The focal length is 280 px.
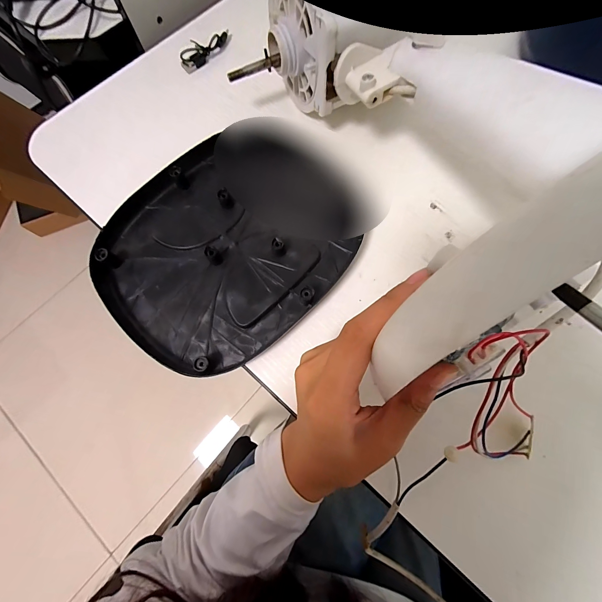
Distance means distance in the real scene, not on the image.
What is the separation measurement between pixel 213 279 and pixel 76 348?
49.74 inches

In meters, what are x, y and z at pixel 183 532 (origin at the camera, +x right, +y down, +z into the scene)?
(-0.098, 0.193, 0.233)

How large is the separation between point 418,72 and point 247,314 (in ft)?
0.736

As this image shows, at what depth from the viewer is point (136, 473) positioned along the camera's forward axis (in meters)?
1.298

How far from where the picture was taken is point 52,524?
1.209m

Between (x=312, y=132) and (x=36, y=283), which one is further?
(x=36, y=283)

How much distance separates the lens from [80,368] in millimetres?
1186

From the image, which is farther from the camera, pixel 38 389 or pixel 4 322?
pixel 38 389

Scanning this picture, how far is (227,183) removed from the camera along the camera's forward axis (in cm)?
27.6

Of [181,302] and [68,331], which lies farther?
[68,331]

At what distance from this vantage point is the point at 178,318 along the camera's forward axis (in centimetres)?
23.9

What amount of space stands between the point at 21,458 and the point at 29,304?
67.5cm

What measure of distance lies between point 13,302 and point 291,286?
123.5 centimetres

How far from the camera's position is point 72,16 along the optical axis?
352 mm

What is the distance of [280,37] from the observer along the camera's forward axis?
23.9cm

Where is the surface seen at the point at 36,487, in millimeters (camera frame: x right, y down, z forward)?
(-1115, 788, 1178)

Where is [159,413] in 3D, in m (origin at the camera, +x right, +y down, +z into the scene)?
(-0.694, 0.550, 1.368)

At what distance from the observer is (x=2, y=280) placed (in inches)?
39.93

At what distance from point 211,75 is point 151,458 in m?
1.552

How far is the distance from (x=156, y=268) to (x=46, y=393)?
133.2 cm

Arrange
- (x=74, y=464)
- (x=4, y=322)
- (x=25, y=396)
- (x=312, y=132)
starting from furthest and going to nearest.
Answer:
(x=74, y=464)
(x=25, y=396)
(x=4, y=322)
(x=312, y=132)

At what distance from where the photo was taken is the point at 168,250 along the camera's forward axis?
0.255 metres

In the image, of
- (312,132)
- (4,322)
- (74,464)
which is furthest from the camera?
(74,464)
